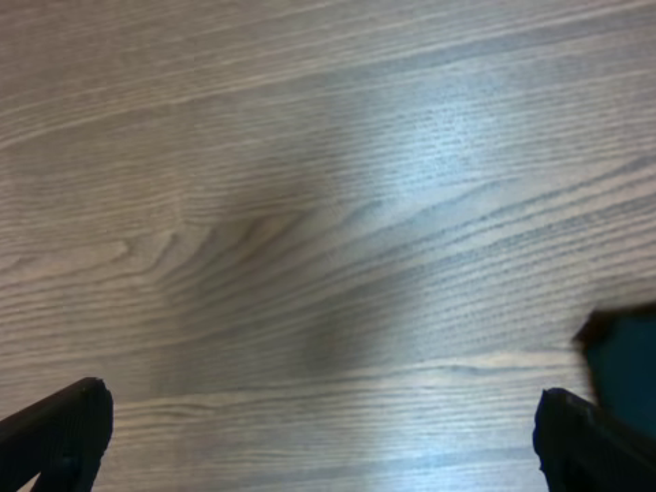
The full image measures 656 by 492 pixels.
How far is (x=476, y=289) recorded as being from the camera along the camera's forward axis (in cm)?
31.0

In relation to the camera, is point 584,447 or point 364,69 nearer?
point 584,447

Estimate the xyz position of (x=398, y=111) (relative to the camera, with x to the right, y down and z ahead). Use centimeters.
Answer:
(4.7, -9.1, 30.0)

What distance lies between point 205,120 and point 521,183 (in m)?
0.22

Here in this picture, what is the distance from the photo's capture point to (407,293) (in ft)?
1.03

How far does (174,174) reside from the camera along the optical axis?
1.034 feet

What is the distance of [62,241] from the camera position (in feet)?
1.07

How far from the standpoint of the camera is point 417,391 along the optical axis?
322mm

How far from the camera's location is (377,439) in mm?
328

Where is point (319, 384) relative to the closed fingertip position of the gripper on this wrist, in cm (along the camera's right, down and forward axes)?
(-0.5, 6.8, 23.1)

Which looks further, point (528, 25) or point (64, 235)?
point (64, 235)

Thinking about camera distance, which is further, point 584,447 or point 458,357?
point 458,357

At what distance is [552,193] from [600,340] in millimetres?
110

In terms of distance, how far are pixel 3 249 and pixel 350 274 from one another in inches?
10.28

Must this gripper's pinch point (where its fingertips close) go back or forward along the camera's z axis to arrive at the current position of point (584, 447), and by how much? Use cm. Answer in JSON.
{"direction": "back", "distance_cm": 1.7}

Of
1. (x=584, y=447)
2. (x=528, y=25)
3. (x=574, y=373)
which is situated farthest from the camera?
(x=574, y=373)

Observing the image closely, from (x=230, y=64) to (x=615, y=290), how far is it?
12.10 inches

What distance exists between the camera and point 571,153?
0.970 feet

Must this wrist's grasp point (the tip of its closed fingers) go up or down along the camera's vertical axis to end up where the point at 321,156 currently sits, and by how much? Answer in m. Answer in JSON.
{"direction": "up", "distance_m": 0.096}

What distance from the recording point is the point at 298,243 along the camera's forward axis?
315 millimetres

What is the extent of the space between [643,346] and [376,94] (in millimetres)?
251

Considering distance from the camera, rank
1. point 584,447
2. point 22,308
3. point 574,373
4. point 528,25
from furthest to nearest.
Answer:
point 22,308, point 574,373, point 528,25, point 584,447

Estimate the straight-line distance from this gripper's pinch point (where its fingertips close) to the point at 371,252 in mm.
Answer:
221

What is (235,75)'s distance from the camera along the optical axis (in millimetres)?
304

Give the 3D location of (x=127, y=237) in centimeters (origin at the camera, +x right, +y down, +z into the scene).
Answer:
(-14.6, -0.6, 32.3)

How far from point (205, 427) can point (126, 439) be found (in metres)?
0.07

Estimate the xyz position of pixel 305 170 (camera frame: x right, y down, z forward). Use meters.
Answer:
(-0.016, -0.053, 0.309)
